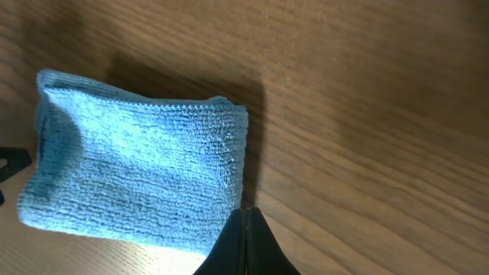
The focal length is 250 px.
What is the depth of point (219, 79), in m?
0.18
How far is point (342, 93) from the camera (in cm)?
16.5
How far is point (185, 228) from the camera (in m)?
0.16
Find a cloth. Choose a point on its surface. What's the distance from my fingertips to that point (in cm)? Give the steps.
Where the fingertips would meet: at (241, 227), depth ~ 9.5 cm
Cloth: at (136, 182), depth ~ 16.4 cm
Forward = object depth - fingertip depth = 16.4 - 9.5 = 6.9 cm
Right of the fingertips ~ -7.0 cm
Down from the fingertips ~ -0.5 cm
Total distance = sqrt(forward**2 + right**2 + down**2) = sqrt(6.9**2 + (-7.0)**2 + (-0.5)**2) = 9.8 cm
